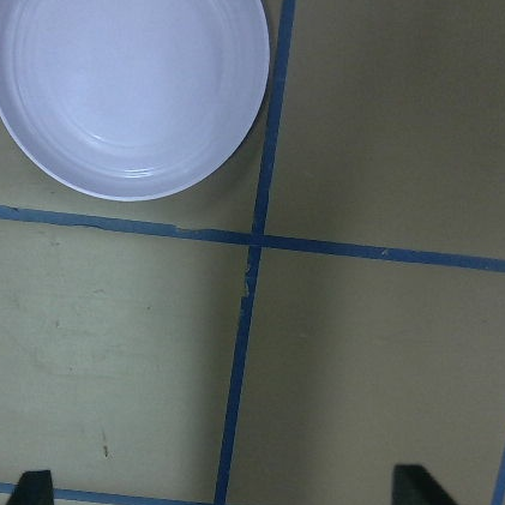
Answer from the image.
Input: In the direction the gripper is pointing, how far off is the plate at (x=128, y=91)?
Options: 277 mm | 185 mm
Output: 277 mm
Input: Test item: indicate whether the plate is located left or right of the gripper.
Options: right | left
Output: left
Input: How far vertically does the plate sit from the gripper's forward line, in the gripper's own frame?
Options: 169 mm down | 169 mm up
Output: 169 mm up
